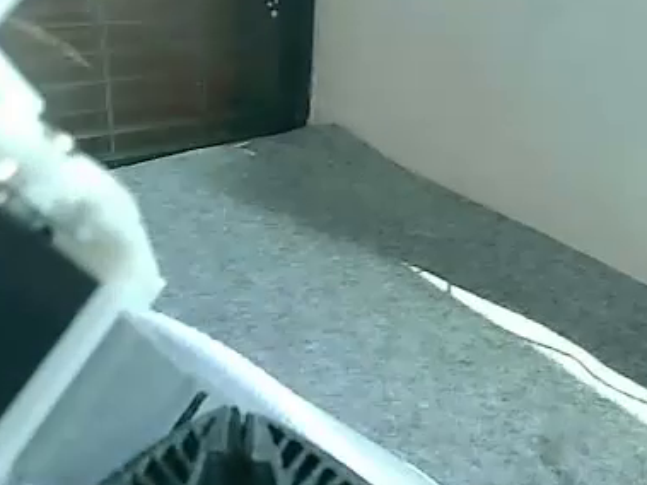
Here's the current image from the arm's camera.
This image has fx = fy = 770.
Input: Please tell me the depth of the blind at (144, 14) as seen from the camera.
a. 28.4 inches
b. 98.7 inches
c. 53.0 inches
d. 183.9 inches
Output: a
Input: How far does the camera sit from the wall at (552, 81)?
a. 15.2 inches
b. 23.4 inches
Output: b
Input: The spot at pixel (323, 214) closer than the spot at pixel (501, 344)?
a. Yes
b. No
Output: b
